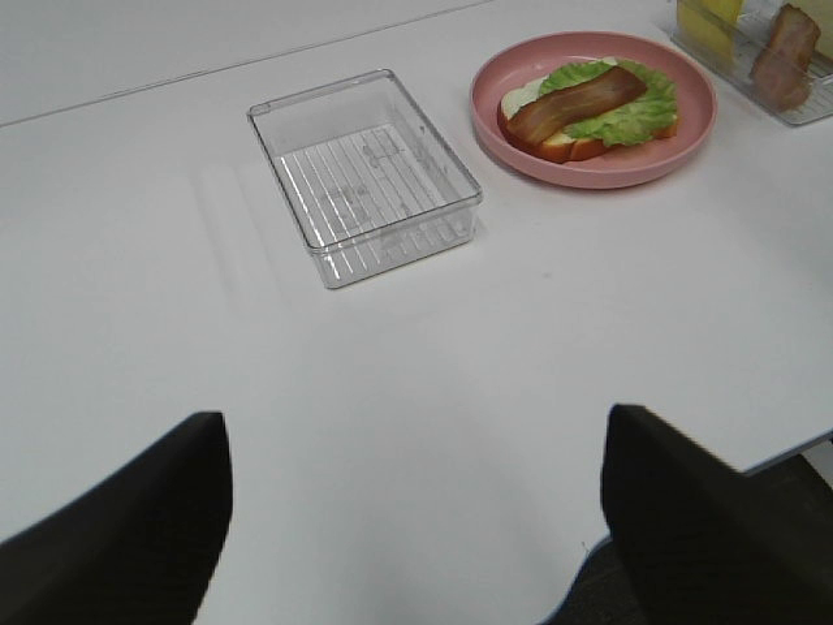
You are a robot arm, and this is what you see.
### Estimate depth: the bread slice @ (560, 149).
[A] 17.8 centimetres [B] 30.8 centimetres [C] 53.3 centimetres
C

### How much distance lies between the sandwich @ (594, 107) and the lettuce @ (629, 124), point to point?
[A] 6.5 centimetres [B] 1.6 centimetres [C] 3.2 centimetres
C

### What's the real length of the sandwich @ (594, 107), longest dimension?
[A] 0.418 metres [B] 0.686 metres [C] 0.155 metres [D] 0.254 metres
C

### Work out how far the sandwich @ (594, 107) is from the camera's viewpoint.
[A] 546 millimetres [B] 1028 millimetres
A

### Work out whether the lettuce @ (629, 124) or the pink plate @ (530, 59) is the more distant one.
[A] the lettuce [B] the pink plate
B

